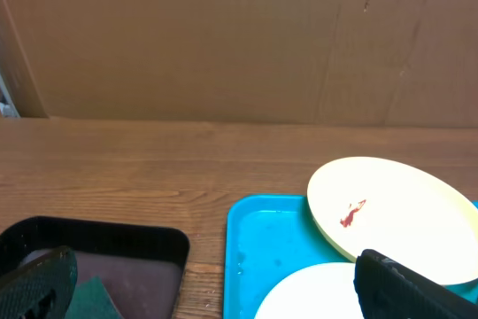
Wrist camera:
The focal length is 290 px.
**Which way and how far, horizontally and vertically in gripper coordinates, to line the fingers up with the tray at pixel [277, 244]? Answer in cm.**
Move the gripper 6.9 cm right and 15.1 cm down.

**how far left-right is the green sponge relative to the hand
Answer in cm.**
Close to 10.0 cm left.

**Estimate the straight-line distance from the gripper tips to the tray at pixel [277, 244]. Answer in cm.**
The gap is 24.1 cm.

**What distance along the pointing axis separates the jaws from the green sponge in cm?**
9.3 cm ahead.

